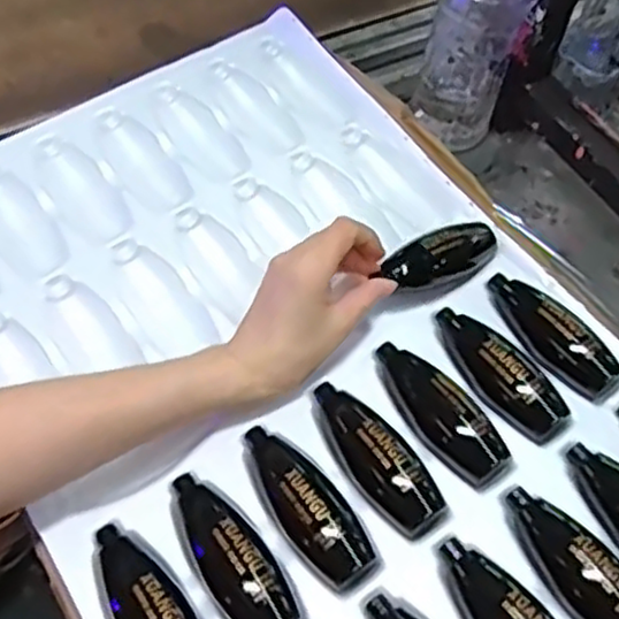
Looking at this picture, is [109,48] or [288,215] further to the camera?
[109,48]

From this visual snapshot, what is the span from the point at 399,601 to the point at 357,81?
401mm

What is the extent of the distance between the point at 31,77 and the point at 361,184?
36.1cm

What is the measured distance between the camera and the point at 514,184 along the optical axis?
65.0 centimetres

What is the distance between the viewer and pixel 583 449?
492 mm

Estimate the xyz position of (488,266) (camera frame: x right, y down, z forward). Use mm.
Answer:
(127, -31, 566)

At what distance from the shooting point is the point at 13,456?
395mm

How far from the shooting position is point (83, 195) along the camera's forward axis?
1.899ft

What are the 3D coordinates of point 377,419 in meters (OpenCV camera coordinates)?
(0.042, 0.067, 0.498)

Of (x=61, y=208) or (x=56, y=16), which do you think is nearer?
(x=61, y=208)

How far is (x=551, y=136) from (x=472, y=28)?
0.110 m

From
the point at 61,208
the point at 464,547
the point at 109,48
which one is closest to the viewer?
the point at 464,547

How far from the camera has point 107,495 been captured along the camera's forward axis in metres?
0.471

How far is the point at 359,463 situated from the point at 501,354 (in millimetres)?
113

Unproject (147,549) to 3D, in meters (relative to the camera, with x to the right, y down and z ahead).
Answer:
(-0.091, 0.134, 0.454)

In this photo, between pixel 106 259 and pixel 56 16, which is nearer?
pixel 106 259

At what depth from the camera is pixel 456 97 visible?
2.025 ft

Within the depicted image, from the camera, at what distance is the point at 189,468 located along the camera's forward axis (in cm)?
48.1

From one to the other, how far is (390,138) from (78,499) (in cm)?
35.1

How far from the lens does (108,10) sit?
2.591 ft

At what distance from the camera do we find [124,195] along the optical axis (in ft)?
1.896

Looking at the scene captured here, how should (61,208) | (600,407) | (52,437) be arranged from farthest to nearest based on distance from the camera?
(61,208), (600,407), (52,437)

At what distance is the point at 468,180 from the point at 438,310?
0.497 ft
